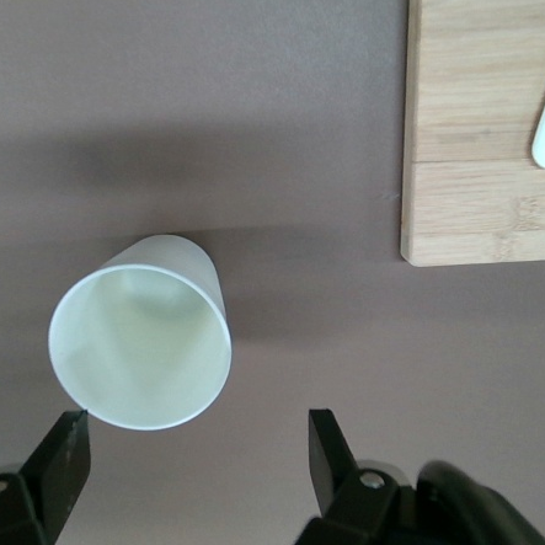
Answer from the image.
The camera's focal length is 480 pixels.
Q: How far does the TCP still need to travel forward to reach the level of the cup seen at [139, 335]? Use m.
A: 0.095
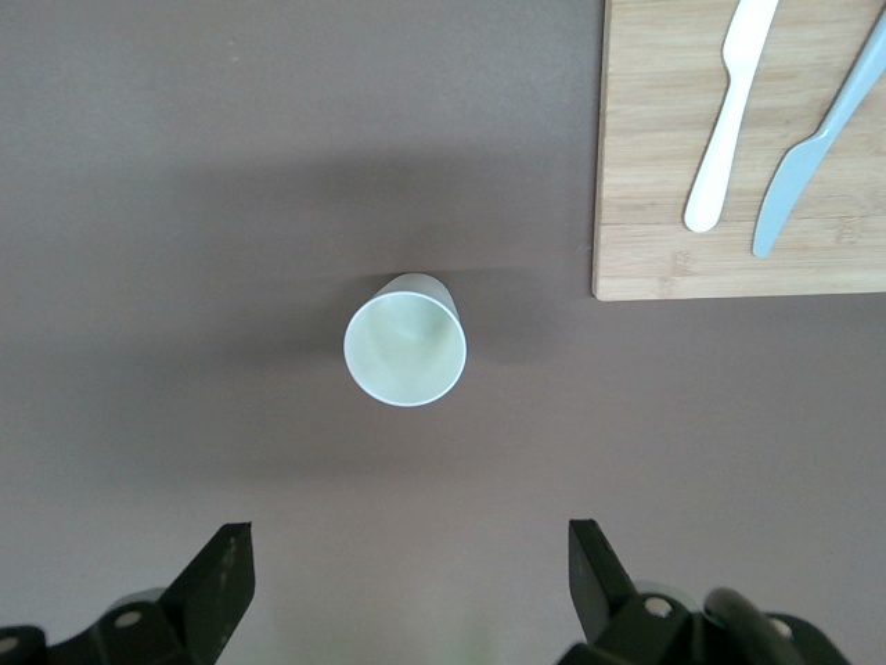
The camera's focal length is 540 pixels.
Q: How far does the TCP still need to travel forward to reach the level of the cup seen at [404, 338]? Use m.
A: 0.250
